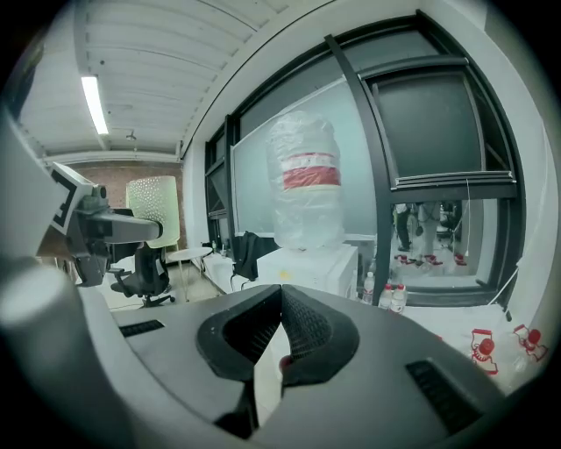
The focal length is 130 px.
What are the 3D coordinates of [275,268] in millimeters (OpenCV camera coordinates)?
(-21, 156, 413)

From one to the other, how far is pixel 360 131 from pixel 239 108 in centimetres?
174.1

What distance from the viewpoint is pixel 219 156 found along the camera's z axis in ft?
7.077

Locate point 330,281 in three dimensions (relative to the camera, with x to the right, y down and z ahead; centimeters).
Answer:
(11.8, 15.0, 30.0)

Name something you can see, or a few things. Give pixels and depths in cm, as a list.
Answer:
- dispenser (308,255): 43.0 cm

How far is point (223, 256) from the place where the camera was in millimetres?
1980

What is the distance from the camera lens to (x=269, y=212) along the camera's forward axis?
1.340 meters

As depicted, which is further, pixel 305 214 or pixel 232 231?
pixel 232 231

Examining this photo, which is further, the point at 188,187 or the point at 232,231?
the point at 188,187

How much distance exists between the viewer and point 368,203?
73.0 cm

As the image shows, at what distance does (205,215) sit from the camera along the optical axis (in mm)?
2330

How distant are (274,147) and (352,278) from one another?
537 mm

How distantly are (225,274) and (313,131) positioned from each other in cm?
158.7

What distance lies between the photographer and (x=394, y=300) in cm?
49.0

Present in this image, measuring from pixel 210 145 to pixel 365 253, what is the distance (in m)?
3.095

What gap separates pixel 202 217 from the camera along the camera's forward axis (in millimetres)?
2296

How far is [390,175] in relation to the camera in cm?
59.0
